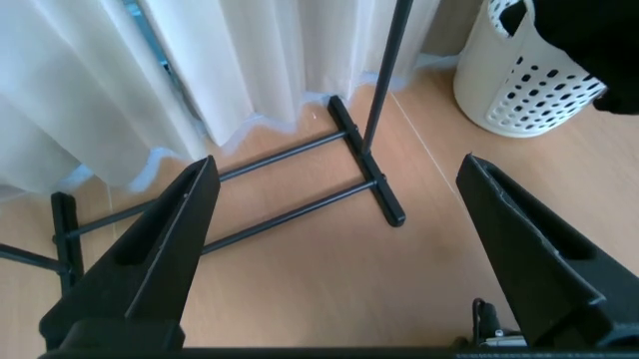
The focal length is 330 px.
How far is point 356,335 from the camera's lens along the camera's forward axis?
71.3 centimetres

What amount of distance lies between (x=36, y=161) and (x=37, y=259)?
0.226m

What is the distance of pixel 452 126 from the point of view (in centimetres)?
94.8

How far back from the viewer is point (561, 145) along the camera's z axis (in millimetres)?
921

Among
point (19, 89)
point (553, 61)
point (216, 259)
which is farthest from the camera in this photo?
point (216, 259)

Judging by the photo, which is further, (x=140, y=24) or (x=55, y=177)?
(x=55, y=177)

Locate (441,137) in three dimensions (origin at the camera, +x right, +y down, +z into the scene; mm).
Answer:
(355, -118, 931)

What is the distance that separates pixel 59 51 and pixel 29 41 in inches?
1.76

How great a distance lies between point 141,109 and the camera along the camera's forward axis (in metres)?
0.711

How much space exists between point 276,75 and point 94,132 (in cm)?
40.4

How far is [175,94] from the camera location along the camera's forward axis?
0.675 metres

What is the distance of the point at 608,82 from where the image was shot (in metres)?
0.562

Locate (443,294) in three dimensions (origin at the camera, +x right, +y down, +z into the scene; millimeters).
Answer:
(292, 267, 749)

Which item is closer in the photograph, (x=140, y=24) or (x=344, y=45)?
(x=140, y=24)

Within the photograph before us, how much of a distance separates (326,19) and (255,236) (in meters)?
0.529

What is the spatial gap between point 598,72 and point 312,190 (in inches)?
24.52

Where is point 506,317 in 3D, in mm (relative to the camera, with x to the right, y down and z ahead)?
(418, 307, 716)

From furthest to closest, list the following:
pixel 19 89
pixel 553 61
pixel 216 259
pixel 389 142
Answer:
pixel 389 142, pixel 216 259, pixel 553 61, pixel 19 89

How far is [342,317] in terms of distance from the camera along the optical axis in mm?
729

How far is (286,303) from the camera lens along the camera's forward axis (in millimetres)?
741

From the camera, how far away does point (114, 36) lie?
0.521 metres

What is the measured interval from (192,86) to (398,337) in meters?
0.685

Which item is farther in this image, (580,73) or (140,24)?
(580,73)
